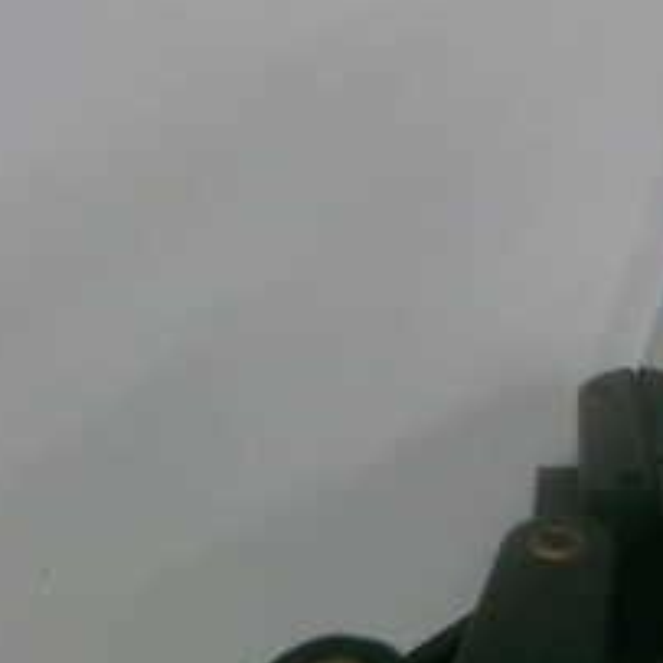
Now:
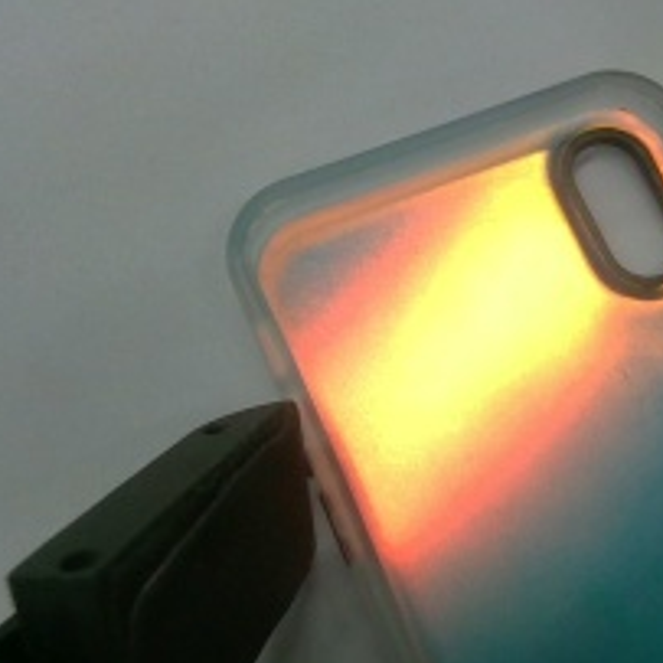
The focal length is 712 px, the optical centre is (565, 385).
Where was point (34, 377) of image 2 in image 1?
[628, 262]
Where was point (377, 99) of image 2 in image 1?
out of view
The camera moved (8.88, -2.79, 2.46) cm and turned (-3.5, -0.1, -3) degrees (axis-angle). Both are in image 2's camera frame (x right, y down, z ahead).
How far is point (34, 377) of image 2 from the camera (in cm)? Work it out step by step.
Same point in image 1: (628, 262)
Lens distortion: too large to triangulate
Depth ~ 10.1 cm
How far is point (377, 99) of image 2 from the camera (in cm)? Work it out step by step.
Same point in image 1: out of view, so can't triangulate
Depth ~ 12.2 cm
